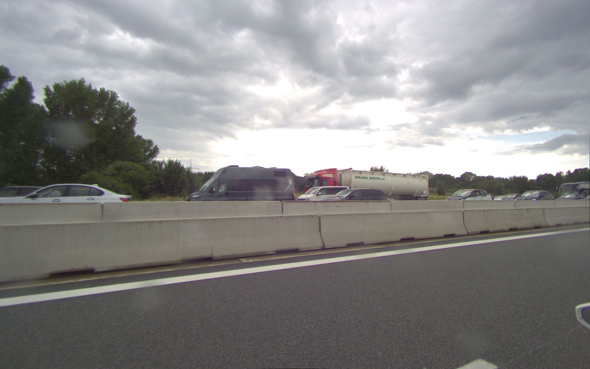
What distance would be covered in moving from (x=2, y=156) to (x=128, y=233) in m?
102

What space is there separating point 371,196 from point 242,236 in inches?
367

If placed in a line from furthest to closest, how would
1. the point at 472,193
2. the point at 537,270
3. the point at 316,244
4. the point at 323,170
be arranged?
the point at 323,170, the point at 472,193, the point at 316,244, the point at 537,270

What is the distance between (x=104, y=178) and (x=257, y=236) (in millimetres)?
61353

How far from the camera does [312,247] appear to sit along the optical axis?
7.38 m

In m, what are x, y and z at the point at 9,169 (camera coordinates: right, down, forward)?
(-73.70, -4.29, 77.43)

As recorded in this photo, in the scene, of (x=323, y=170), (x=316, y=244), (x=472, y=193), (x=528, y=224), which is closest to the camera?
(x=316, y=244)

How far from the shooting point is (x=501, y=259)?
21.4ft

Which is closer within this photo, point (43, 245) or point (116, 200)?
point (43, 245)

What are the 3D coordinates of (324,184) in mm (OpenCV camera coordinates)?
(2301, -161, 25219)

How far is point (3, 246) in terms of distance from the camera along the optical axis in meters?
4.64

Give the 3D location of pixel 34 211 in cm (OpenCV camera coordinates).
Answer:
(-716, 64, 824)

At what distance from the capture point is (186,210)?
10220 mm

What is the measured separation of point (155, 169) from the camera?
60628mm

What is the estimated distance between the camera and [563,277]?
5.27m

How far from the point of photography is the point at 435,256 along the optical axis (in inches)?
270

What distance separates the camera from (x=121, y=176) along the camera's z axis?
227ft

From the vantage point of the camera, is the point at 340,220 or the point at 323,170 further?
the point at 323,170

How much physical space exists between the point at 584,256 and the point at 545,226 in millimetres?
6241

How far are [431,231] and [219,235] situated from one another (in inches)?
265

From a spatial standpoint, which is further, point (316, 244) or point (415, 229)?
point (415, 229)

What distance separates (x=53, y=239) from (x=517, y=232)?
44.1ft

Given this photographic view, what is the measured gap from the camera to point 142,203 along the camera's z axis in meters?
9.56
